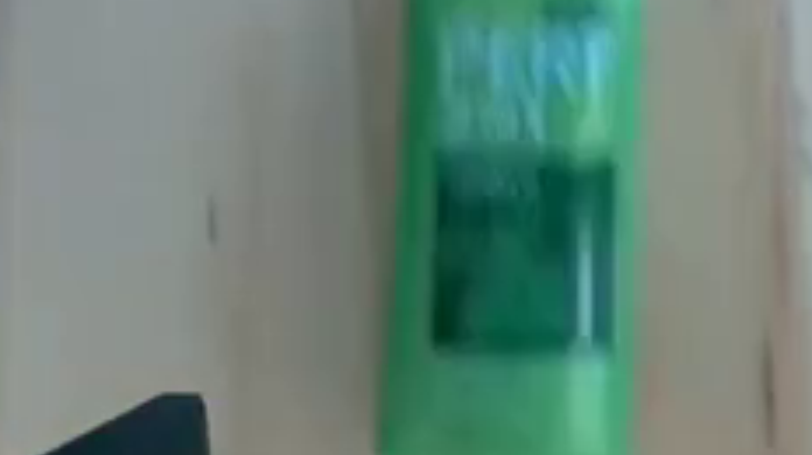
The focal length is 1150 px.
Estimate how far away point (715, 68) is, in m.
0.190
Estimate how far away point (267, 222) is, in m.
0.192
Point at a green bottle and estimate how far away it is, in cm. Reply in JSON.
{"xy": [519, 155], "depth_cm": 16.0}
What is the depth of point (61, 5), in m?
0.197
